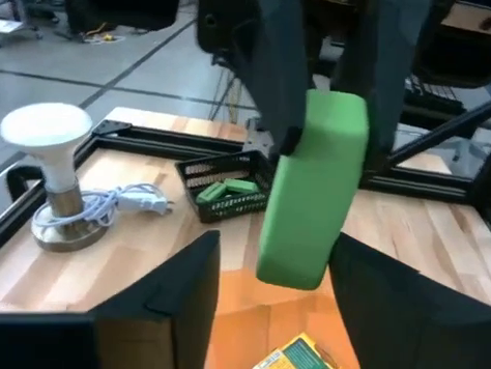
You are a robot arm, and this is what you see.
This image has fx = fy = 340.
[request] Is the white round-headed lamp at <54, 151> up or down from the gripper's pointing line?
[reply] down
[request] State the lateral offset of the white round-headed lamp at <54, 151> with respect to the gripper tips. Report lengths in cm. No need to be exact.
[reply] 22 left
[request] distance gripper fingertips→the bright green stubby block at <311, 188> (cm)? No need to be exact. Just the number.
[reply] 3
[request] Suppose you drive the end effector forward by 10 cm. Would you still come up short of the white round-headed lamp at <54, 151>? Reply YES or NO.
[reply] YES.
